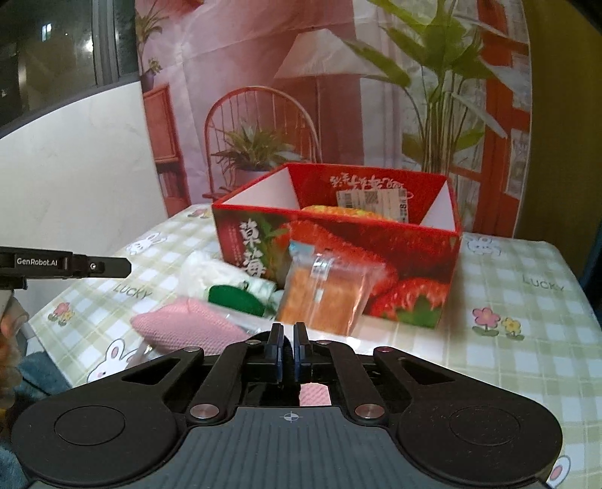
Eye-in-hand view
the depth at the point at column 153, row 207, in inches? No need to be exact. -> That's 47 inches.
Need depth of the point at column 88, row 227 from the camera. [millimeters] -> It's about 1031 millimeters away.
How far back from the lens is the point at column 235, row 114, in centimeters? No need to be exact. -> The depth is 75 centimeters.
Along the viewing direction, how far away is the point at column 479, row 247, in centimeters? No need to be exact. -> Around 45 centimeters.
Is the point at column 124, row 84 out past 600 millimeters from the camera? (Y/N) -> Y
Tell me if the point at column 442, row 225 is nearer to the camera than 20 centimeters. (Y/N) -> N
